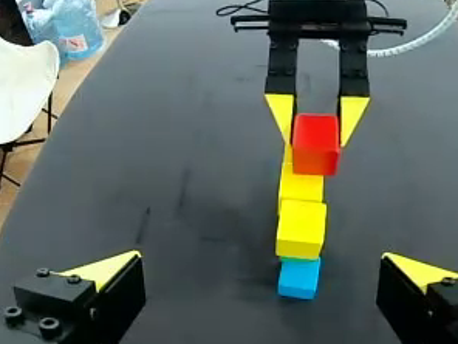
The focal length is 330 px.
Operator: Teleop here, how wide is the yellow cube at x=300, y=233 so I can set the jaws?
(1) 8.5 in (2) 1.2 in (3) 2.4 in (4) 4.5 in
Robot: 2
Operator: 0.5 in wide hole, the red cube at x=314, y=130 pass or not
(1) No (2) Yes
Robot: 1
Operator: distance from camera to the blue cube at x=300, y=275?
(1) 30.9 in (2) 9.4 in (3) 17.0 in
Robot: 2
Operator: i need the depth for the yellow cube at x=300, y=233
(1) 8.0 in (2) 11.5 in
Robot: 1
